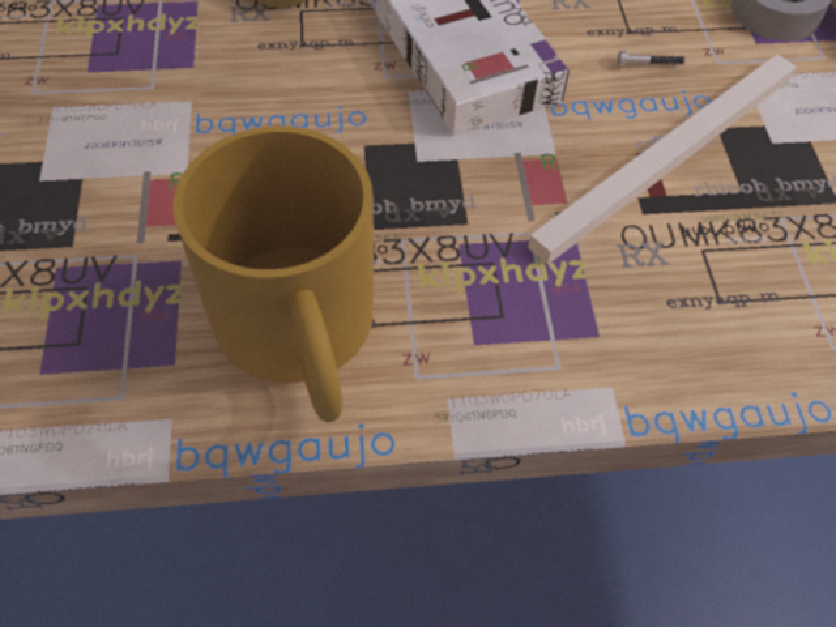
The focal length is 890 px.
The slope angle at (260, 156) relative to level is 90°.
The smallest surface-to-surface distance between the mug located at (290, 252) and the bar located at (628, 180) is 8 centimetres.
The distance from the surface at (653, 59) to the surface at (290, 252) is 23 centimetres.
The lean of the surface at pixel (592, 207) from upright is 90°.
